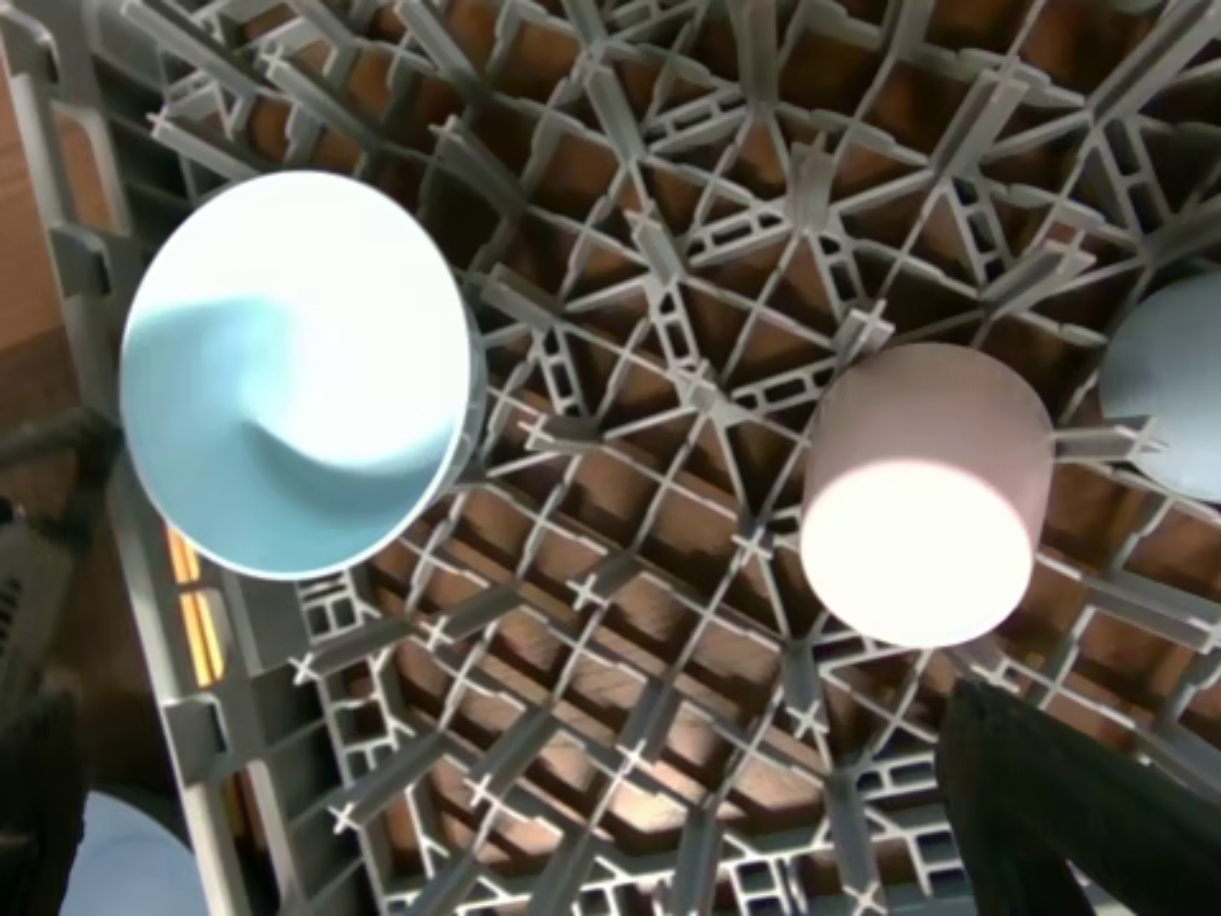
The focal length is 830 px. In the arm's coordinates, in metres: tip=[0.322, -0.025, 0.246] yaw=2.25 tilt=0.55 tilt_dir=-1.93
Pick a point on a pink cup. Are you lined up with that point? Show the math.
Pink cup: at (929, 456)
Spot straight below the gripper: (703, 564)
Gap right in the picture ≈ 0.067 m
Gap up in the picture ≈ 0.040 m
Picture right, in the arm's axes = (cos(yaw), sin(yaw)) = (cos(2.25), sin(2.25)) = (-0.628, 0.778)
Picture up, in the arm's axes = (-sin(yaw), cos(yaw)) = (-0.778, -0.628)
Move = gap right × picture right + gap up × picture up = 0.067 × (-0.628, 0.778) + 0.040 × (-0.778, -0.628) = (-0.073, 0.027) m
Goal = tip + move = (0.322, -0.025) + (-0.073, 0.027) = (0.249, 0.002) m
Length of the move = √((-0.073)² + 0.027²) = 0.078 m
Lined up (within 0.02 m)? 0.078 ≥ 0.02, so no
